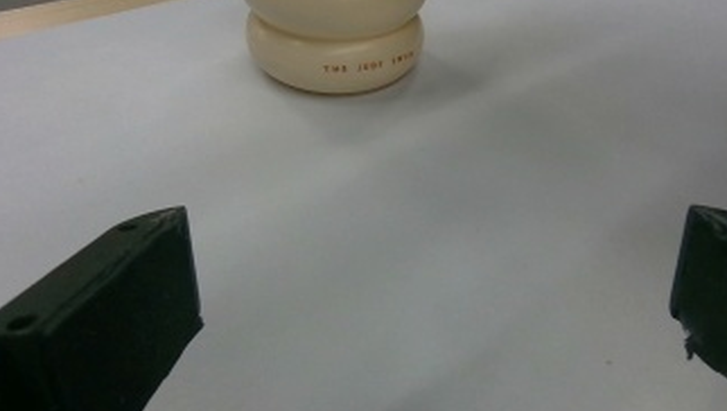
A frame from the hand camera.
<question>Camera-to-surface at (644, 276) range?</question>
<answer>193 millimetres</answer>
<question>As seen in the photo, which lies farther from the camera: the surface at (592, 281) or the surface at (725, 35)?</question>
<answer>the surface at (725, 35)</answer>
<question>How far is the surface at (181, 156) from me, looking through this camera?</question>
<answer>238 millimetres</answer>
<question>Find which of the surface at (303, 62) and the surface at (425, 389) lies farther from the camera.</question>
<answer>the surface at (303, 62)</answer>
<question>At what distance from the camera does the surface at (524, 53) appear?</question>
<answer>321 millimetres</answer>
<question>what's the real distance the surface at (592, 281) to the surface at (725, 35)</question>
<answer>291 millimetres</answer>
